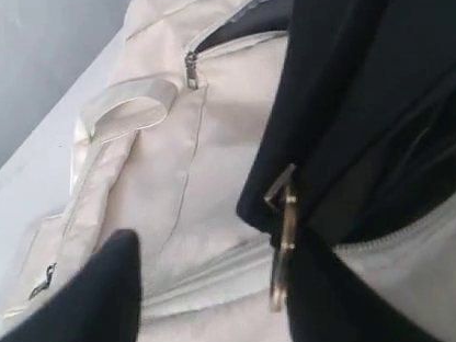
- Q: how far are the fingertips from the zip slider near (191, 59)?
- 34.6 centimetres
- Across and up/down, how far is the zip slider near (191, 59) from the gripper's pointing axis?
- 1.4 centimetres left, then 3.7 centimetres down
